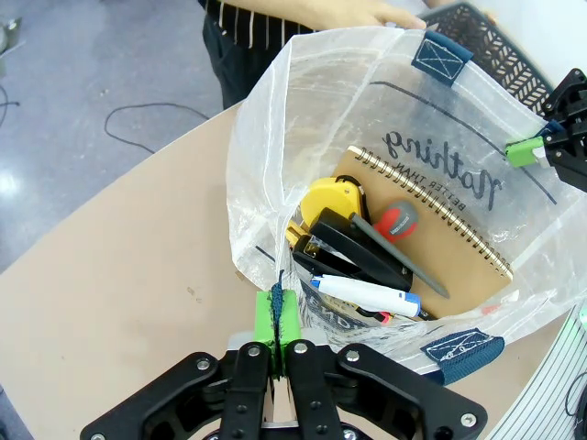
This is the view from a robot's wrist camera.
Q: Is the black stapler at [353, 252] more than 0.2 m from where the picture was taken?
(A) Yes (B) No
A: A
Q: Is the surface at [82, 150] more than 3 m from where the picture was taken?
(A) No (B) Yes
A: A
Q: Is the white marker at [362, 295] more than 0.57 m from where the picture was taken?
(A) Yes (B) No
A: B
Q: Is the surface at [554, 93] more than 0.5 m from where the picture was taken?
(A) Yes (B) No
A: B
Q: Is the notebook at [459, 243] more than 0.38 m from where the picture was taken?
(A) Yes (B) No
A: B
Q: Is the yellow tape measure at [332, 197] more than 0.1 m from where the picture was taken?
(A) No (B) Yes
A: B
